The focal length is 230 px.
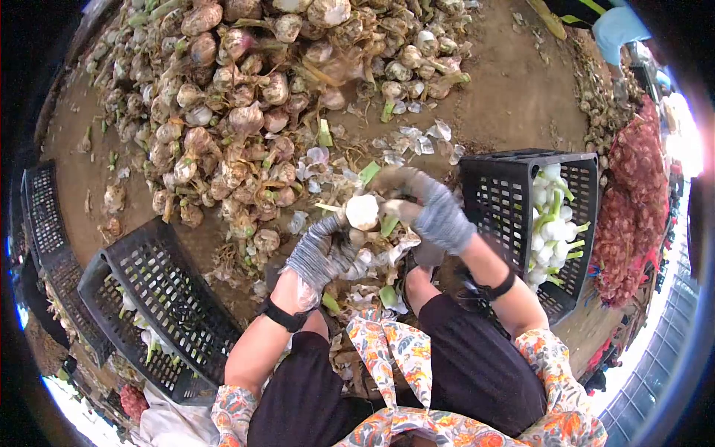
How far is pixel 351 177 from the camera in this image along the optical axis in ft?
1.519

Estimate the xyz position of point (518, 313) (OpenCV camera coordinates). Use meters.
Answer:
(0.256, 0.137, 0.277)

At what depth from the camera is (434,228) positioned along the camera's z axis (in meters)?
0.259

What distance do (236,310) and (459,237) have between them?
0.568 metres

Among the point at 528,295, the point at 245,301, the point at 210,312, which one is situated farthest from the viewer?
the point at 245,301

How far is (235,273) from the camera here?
1.623 ft

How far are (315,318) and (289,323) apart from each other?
187mm

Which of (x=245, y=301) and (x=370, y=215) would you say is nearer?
(x=370, y=215)

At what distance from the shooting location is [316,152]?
17.07 inches

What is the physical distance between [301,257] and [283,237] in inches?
8.45

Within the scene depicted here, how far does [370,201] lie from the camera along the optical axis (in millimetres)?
280

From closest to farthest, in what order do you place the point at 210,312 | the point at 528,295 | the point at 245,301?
the point at 528,295 < the point at 210,312 < the point at 245,301

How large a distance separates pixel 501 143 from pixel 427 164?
9.41 inches

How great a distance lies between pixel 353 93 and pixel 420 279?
41.1 centimetres

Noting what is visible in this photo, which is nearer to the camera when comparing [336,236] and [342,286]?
[336,236]

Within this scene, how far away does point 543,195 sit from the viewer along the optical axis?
39.8 centimetres

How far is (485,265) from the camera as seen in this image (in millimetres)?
266

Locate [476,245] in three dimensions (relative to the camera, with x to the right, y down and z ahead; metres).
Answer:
(0.153, 0.023, 0.262)

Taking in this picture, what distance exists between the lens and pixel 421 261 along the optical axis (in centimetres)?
48.4

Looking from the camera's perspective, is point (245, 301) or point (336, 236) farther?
point (245, 301)

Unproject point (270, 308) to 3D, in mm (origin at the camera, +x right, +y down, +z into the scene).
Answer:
(-120, 113, 287)

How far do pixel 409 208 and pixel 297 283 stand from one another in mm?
170

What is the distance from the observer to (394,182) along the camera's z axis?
29.3 centimetres
